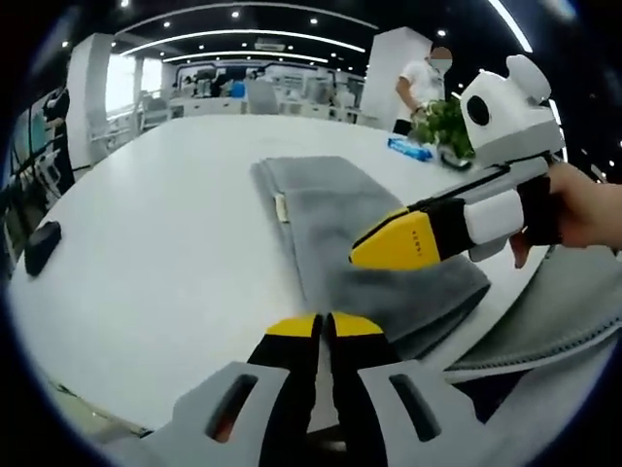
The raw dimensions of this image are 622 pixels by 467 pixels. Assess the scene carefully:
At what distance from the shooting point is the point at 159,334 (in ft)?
0.305

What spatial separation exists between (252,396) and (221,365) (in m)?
0.069

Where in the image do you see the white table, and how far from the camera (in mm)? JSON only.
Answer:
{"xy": [165, 224], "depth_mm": 179}

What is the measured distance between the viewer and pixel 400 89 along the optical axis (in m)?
1.318

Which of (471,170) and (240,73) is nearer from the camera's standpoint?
(471,170)

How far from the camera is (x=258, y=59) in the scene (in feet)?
13.002

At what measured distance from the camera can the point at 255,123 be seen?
69.1cm

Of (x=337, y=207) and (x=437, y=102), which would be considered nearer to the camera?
(x=337, y=207)

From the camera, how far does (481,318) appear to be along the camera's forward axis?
14.3 cm

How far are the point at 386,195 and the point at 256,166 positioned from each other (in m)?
0.215

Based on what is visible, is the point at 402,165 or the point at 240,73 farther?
the point at 240,73

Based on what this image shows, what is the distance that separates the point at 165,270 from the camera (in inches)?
5.31

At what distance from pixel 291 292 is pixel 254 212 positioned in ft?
0.365

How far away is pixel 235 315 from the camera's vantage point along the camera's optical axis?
123 mm

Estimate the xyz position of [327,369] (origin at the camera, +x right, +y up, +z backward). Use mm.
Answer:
(5, -87, -104)

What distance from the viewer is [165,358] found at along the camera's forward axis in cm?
8.2

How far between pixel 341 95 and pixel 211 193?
351.3 centimetres

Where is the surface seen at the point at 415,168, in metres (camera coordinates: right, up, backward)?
(0.276, 0.164, -0.526)
